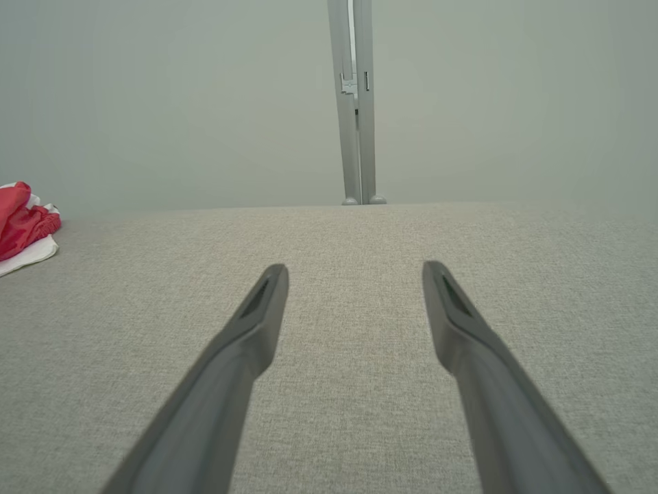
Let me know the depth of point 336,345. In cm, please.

24.7 centimeters

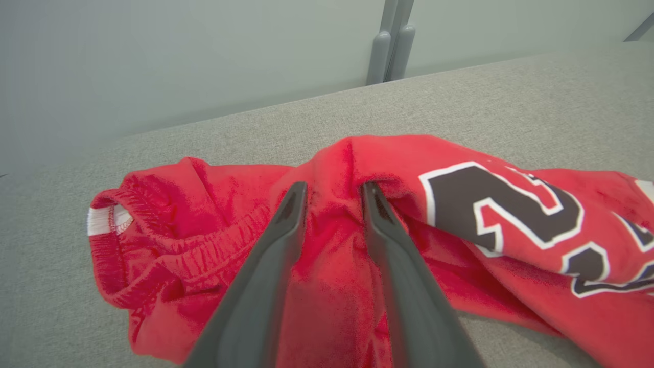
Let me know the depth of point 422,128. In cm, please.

26.1 centimeters

